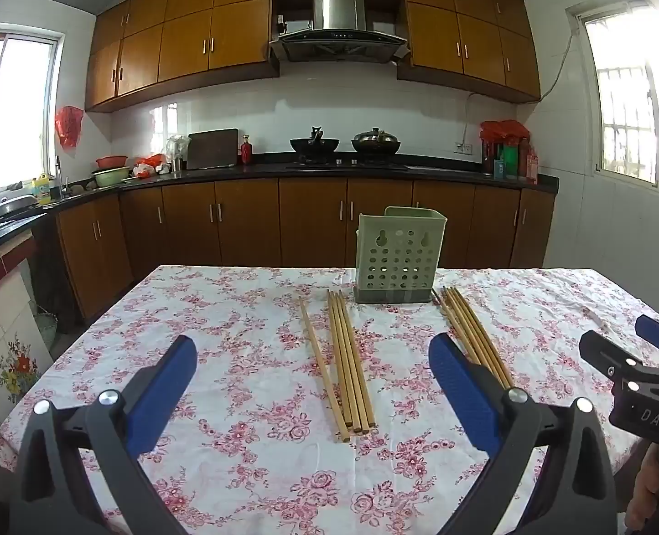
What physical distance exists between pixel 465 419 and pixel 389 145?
68.27 inches

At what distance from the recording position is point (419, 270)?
1.383 ft

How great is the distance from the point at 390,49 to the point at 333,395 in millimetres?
1945

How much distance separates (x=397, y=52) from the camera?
1.432m

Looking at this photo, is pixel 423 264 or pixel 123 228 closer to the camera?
pixel 423 264

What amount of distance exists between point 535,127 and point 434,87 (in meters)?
0.891

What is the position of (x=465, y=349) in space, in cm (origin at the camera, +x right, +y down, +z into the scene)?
(17.9, 10.7, 32.6)

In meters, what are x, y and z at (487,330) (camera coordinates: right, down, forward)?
(0.235, 0.094, 0.362)

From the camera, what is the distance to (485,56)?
1305 mm

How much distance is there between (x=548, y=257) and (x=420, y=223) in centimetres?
194.9

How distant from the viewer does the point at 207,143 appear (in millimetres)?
1810

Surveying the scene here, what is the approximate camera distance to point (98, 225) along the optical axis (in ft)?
4.150

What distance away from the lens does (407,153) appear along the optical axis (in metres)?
1.936

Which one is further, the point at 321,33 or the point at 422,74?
the point at 422,74

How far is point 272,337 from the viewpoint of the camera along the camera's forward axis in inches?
13.83

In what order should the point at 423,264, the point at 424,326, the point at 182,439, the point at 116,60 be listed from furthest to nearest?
1. the point at 116,60
2. the point at 423,264
3. the point at 424,326
4. the point at 182,439

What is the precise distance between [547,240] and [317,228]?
5.543 ft

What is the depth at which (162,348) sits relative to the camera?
305 mm

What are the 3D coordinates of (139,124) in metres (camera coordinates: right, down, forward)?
(-1.612, -1.229, 1.760)

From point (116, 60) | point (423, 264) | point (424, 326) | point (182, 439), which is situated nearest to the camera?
point (182, 439)

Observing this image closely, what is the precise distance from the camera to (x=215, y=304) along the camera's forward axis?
0.419 m

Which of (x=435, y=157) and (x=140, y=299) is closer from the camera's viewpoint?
(x=140, y=299)

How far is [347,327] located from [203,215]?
143.4 cm
